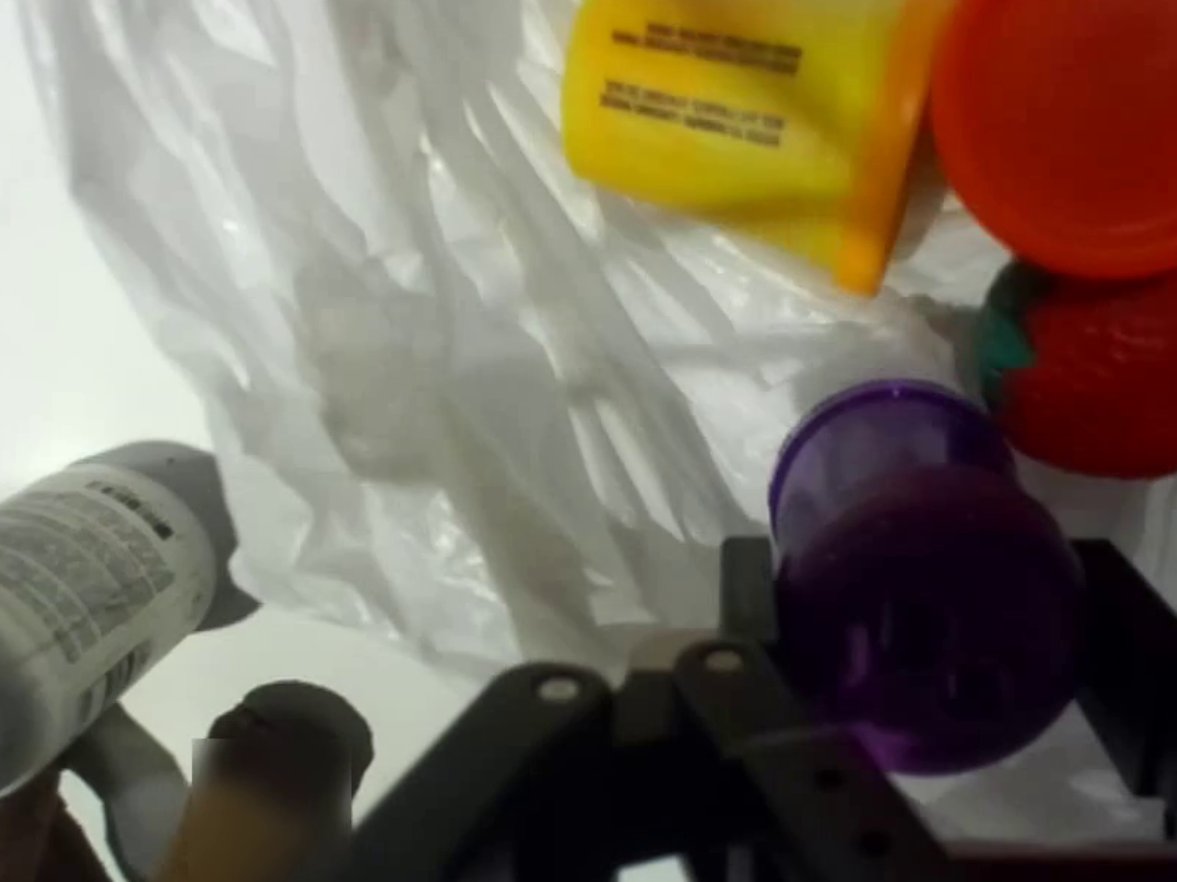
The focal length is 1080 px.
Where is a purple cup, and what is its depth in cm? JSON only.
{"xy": [926, 556], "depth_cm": 13.7}
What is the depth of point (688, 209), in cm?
17.4
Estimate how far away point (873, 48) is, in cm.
15.3
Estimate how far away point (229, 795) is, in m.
0.24
